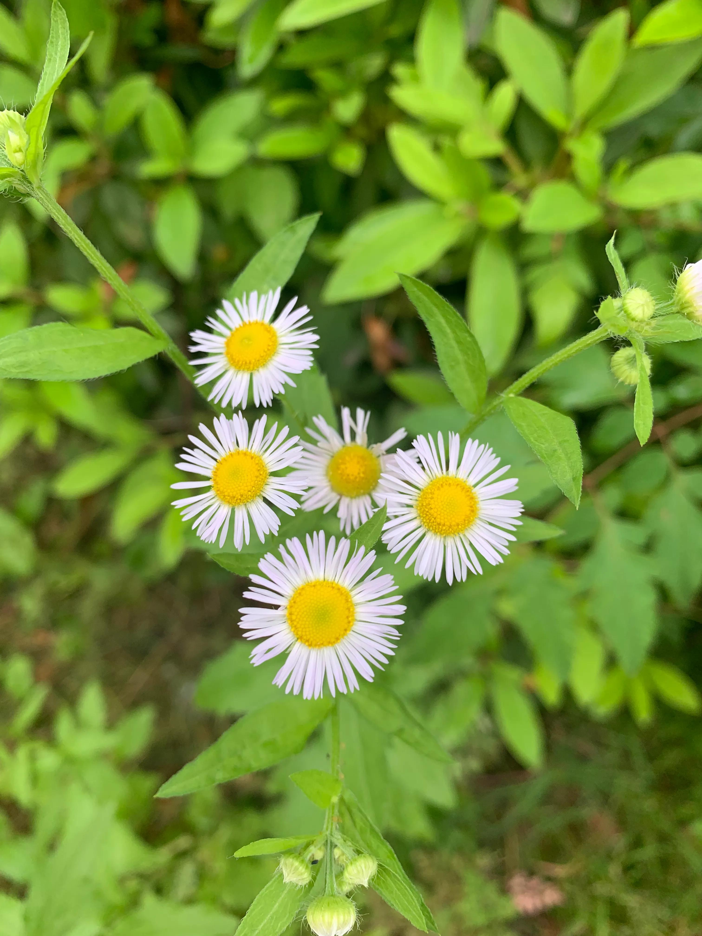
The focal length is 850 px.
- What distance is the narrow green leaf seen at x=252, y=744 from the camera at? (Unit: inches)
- 4.2 inches
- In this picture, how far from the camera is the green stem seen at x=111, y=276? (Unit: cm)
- 10.1 centimeters
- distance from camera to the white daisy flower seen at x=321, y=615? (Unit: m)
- 0.099 meters
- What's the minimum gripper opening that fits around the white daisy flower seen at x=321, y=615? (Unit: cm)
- 1.9 centimeters
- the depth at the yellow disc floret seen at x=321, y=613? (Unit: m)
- 0.099 meters
